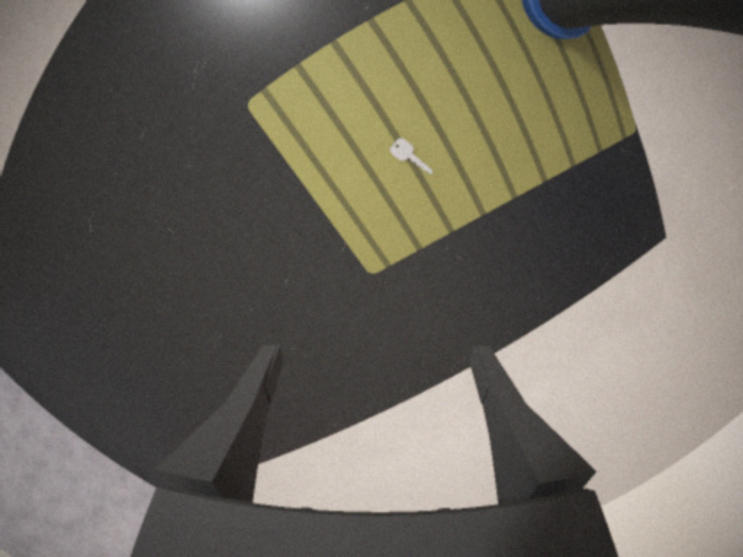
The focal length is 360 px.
Query: Tell me the horizontal and vertical moves to align the end effector with the key at <407, 153>. I need it in millimeters. A rough figure will do. Number only. Count right and up as positive.
Result: [+34, +41]
Query: Distance of the point at <479, 125> from the lens (millimeters)? A rough figure will do. Number only.
Result: 366
Query: teleop check: sideways distance from claw to the point at <346, 168> (millimeters)? A rough figure will do. Number only. Use signs: + is right.
Result: -35
Query: Determine how far the end effector tips are from the point at <378, 25>. I need it in millimeters. A rough figure will do. Number only.
Result: 335
Query: If I want the fingers aimed exactly at the point at <479, 125>, how do I shift them without going forward (millimeters)? A rough figure will do. Number only. Count right and up as positive.
Result: [+116, +77]
Query: By how much should the gripper move forward to bring its tips level with the key at <407, 153> (millimeters)? A rough figure will do. Number only.
Result: 280
Query: depth from camera for the point at <346, 168>
I need it in millimeters. A rough figure will do. Number only.
Result: 393
